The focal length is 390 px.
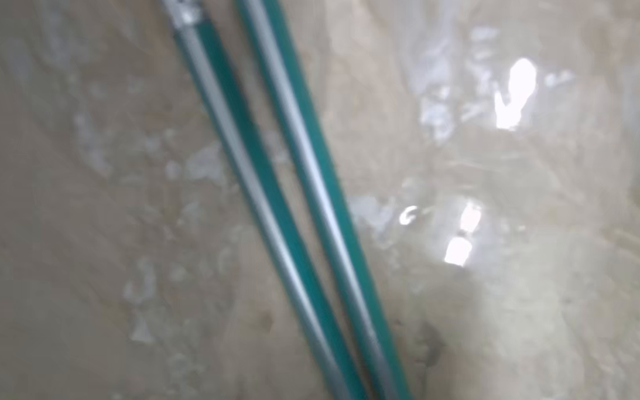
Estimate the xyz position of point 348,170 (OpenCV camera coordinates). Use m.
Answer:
(0.006, -0.005, 0.073)

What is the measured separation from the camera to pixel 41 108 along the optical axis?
0.244ft

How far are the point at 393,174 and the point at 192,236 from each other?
0.128 feet

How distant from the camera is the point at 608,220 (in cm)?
7.3

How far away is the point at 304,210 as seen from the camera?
0.244ft

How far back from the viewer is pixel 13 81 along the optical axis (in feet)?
0.243

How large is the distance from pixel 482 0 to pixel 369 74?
2.2 centimetres

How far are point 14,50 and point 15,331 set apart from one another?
0.049 m

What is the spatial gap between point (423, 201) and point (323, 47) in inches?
1.21

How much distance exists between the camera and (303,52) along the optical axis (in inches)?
2.77

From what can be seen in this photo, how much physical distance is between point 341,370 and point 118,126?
60mm

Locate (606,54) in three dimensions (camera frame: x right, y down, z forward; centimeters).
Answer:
(5.1, -2.4, 6.8)

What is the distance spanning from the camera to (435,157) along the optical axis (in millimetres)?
72

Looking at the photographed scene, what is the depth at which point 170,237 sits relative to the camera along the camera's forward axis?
0.077 m

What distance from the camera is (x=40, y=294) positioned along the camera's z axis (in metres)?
0.080

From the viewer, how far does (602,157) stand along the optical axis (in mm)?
71

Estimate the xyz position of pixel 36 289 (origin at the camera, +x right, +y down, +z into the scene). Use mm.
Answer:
(-54, 17, 80)

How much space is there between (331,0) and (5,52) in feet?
0.178
